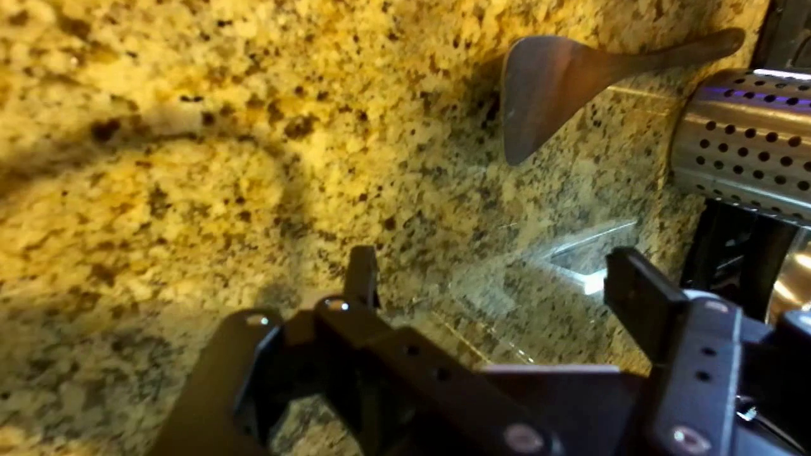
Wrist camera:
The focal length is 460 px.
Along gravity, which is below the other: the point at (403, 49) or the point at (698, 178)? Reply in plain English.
It's the point at (403, 49).
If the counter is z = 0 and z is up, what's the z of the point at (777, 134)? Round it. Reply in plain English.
It's 8 centimeters up.
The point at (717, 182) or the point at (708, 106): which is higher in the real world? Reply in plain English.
The point at (717, 182) is higher.
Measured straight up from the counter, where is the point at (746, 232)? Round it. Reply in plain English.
Its height is 2 centimeters.
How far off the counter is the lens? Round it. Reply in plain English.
It's 22 centimeters up.
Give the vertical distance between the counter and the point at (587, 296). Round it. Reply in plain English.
It's 0 centimeters up.
